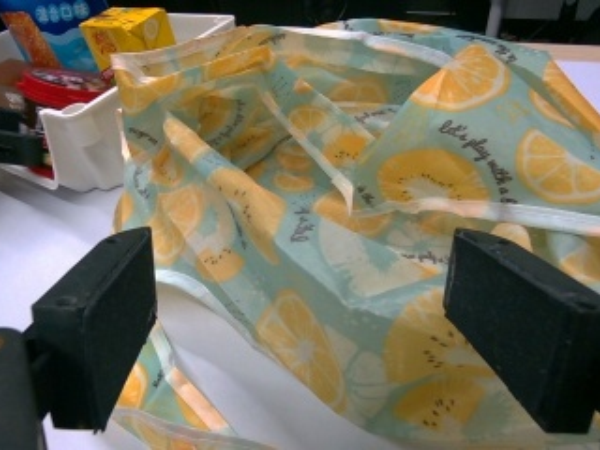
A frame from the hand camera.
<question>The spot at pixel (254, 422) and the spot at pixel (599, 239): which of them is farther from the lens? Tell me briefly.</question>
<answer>I think the spot at pixel (254, 422).</answer>
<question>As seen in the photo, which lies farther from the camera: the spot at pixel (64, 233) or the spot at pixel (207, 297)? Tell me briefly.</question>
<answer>The farther one is the spot at pixel (64, 233).</answer>
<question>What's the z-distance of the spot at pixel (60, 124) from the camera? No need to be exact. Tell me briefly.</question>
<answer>The depth is 0.26 m.</answer>
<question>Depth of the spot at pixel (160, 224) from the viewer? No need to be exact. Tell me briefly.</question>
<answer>Close to 0.23 m.</answer>
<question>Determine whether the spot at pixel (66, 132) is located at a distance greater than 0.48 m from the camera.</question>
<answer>No</answer>
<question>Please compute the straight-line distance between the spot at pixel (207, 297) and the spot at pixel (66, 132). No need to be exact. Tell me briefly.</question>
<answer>Close to 0.17 m.</answer>
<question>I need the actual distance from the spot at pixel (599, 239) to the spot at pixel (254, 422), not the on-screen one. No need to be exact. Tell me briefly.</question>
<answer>Just about 0.15 m.</answer>
